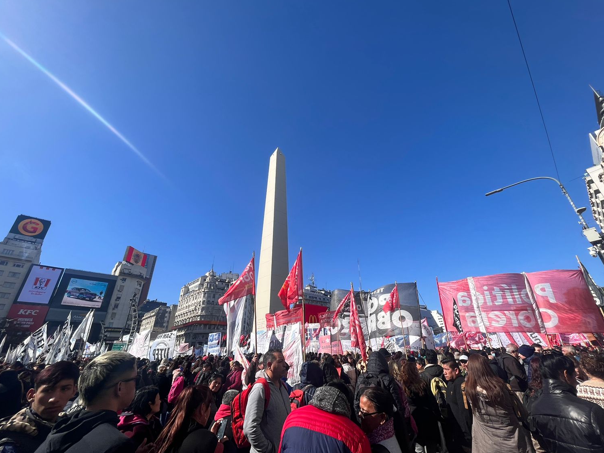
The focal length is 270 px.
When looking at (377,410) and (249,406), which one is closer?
(377,410)

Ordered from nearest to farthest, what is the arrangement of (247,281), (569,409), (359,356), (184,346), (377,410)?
(377,410)
(569,409)
(247,281)
(359,356)
(184,346)

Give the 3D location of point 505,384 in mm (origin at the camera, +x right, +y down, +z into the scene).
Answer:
(2169, 1680, 2824)

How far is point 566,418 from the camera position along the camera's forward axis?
2520mm

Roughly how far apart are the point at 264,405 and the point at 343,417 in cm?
153

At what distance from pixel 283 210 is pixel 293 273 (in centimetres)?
1225

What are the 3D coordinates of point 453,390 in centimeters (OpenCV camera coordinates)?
(228, 247, 402)

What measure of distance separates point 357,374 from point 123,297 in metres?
86.1

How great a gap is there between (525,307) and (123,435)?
12732 mm

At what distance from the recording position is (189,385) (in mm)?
2320

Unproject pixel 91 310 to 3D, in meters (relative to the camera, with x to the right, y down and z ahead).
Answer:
(-12.63, 5.04, 16.38)

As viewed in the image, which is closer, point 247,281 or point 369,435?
point 369,435

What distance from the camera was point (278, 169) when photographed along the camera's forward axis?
2313 centimetres

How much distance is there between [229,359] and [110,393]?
9.04m

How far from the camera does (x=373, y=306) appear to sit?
17074 millimetres

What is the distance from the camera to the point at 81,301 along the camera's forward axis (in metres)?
61.8

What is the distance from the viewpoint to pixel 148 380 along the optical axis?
7.34 meters

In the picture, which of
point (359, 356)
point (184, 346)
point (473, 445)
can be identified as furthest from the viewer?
point (184, 346)

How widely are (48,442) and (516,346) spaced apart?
9.71 meters

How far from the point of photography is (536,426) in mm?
2757

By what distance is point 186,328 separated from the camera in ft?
221

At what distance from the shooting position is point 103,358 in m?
1.80

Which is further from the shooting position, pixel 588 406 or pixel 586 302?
pixel 586 302
